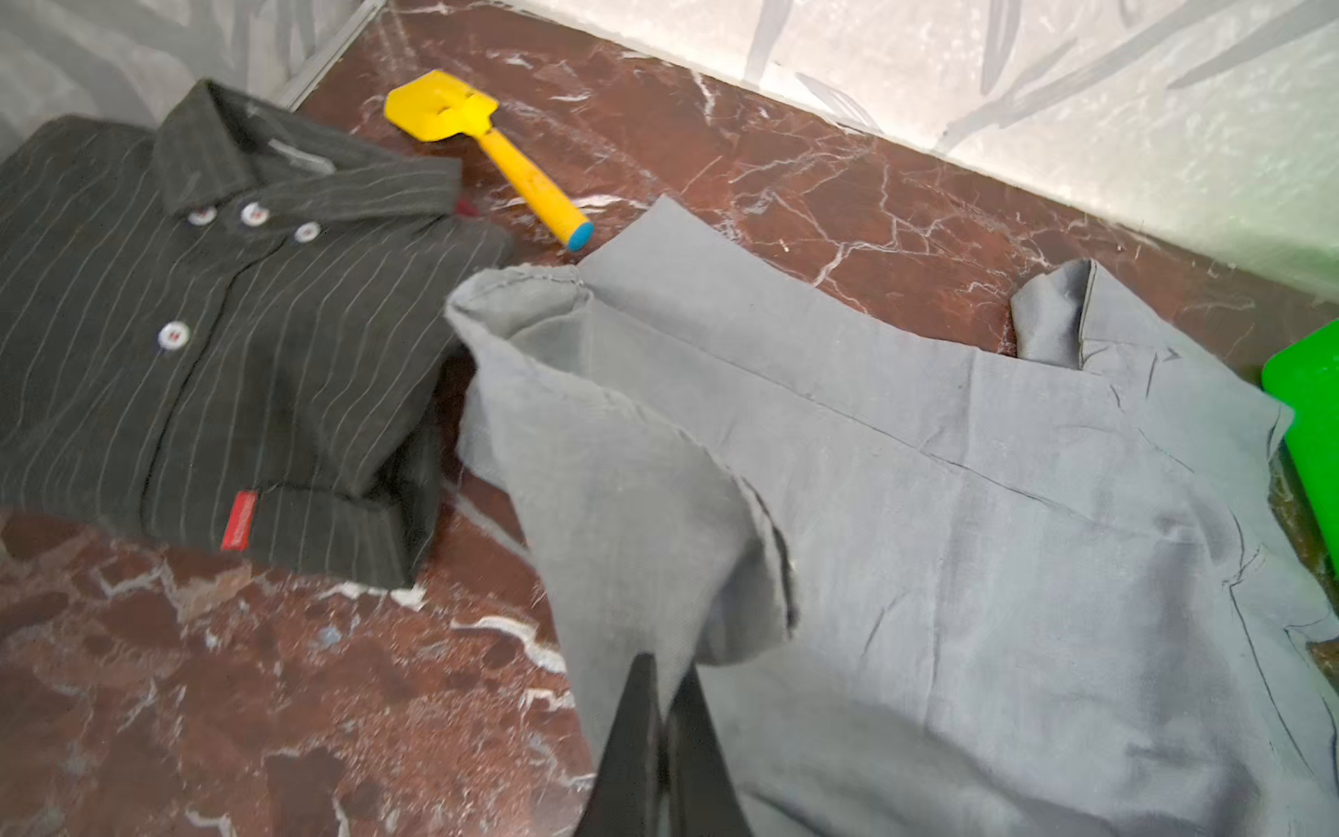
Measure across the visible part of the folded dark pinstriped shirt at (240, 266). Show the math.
Physical size ≈ 24.8 cm
Opposite edges: (173, 544), (280, 107)
Size in the image = √((280 − 173)² + (544 − 107)²) = 450 px
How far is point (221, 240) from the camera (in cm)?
25.3
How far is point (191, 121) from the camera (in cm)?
26.9
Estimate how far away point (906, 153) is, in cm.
44.6
